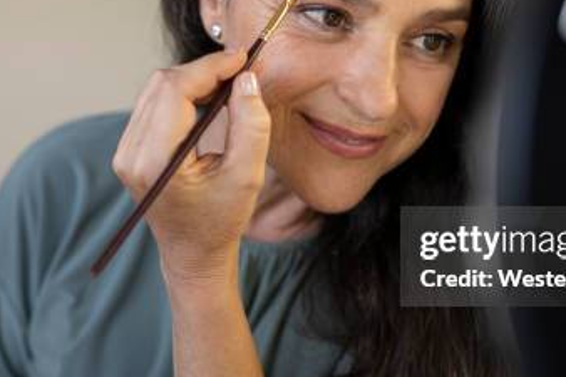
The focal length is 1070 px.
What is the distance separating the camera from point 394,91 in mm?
681

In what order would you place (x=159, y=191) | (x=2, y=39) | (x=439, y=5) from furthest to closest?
(x=2, y=39) > (x=439, y=5) > (x=159, y=191)

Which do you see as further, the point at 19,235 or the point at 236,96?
the point at 19,235

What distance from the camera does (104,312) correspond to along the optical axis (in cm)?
86

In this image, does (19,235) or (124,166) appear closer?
(124,166)

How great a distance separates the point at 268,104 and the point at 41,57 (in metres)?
1.50

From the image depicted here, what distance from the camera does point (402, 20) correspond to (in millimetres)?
668

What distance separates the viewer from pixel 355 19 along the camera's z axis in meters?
0.68

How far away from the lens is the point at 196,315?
571mm

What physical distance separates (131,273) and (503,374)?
1.08ft

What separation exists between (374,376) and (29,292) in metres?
0.31

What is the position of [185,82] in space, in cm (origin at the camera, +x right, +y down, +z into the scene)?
(-5, -5, 51)

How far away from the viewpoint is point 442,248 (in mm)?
323

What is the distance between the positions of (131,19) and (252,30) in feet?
5.04

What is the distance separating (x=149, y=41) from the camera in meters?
2.27

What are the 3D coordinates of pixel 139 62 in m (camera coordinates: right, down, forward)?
(-0.31, -0.27, 2.27)

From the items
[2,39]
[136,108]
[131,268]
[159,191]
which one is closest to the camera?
[159,191]

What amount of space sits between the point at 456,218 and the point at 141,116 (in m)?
0.23

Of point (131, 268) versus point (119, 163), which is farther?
point (131, 268)

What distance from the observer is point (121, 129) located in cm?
101

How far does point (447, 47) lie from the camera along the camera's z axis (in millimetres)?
729

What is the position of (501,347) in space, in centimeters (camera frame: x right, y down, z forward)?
(4, 3, 21)

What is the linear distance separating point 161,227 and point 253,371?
143 millimetres
